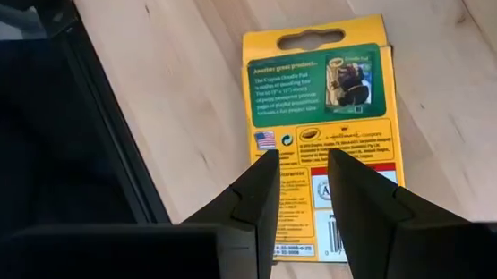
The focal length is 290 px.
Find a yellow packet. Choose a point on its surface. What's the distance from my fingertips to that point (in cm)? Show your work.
Where the fingertips would meet: pixel (311, 168), depth ≈ 10.9 cm
Yellow packet: pixel (323, 127), depth ≈ 14.3 cm
Forward = object depth - fingertip depth = 14.3 - 10.9 = 3.4 cm
Right of the fingertips ≈ 0.9 cm
Down from the fingertips ≈ -1.4 cm
Total distance = sqrt(forward^2 + right^2 + down^2) = sqrt(3.4^2 + 0.9^2 + (-1.4)^2) = 3.8 cm
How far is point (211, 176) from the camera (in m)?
0.163
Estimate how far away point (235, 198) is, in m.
0.068
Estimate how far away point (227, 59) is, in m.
0.160
